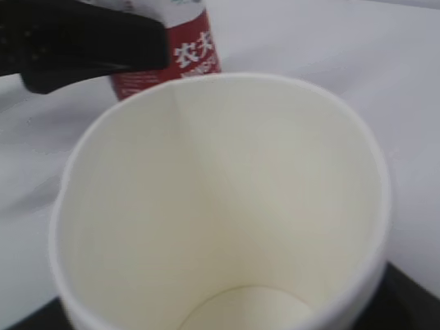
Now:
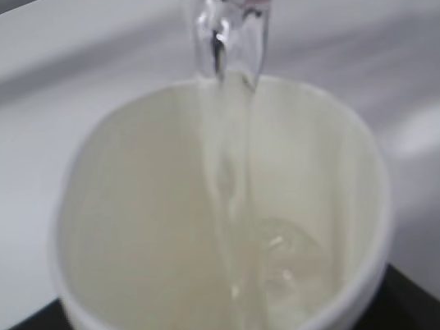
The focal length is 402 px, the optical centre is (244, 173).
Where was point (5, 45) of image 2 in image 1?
out of view
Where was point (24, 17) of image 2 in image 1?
out of view
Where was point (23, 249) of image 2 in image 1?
out of view
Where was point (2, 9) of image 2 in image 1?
out of view
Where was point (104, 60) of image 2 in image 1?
out of view
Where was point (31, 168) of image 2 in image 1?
out of view
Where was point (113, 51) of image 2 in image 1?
out of view
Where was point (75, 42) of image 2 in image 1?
out of view
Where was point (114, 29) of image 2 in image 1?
out of view
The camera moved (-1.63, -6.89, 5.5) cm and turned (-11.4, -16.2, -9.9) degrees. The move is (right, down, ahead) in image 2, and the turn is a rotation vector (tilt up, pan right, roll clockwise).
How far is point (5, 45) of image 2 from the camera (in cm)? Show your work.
Match in image 1: out of view, so can't triangulate
Depth by eye ≈ 51.0 cm
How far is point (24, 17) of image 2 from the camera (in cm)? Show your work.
Match in image 1: out of view, so can't triangulate
Depth by eye ≈ 57.3 cm
